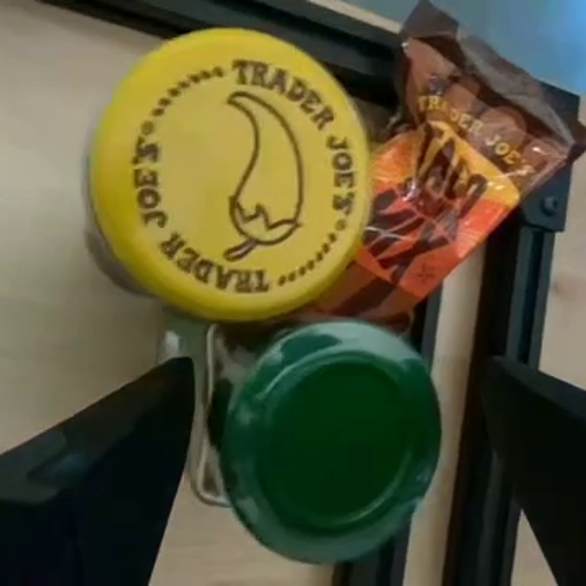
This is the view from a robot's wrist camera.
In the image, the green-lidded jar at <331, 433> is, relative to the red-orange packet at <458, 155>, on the left.
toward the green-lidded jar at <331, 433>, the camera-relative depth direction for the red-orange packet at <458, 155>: closer
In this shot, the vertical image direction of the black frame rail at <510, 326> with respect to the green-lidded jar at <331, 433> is up.
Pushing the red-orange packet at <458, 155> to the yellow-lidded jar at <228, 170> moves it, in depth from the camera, closer
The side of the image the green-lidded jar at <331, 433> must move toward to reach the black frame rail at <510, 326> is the right.
